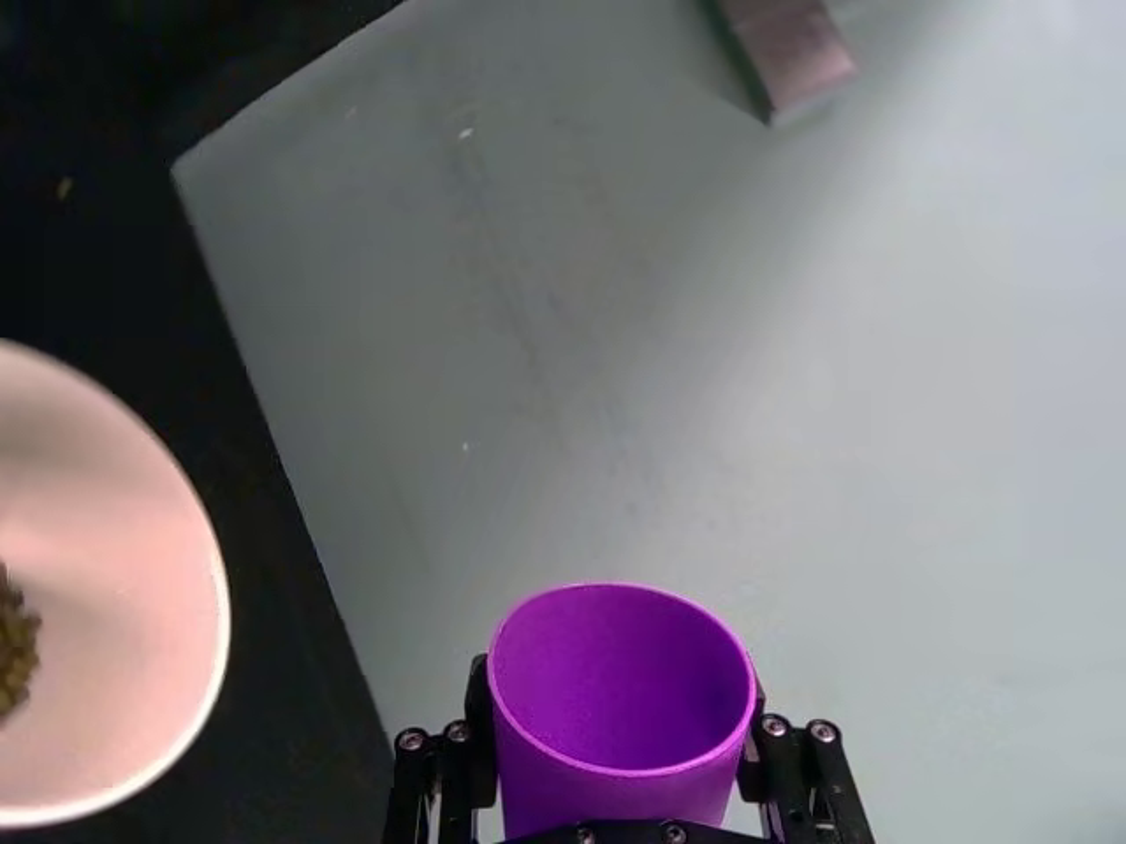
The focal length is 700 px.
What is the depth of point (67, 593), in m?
0.240
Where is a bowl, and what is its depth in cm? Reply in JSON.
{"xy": [108, 537], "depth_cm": 24.2}
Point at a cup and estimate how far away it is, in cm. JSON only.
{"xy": [623, 686], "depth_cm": 16.3}
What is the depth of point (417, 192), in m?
0.781
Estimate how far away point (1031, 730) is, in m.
0.656
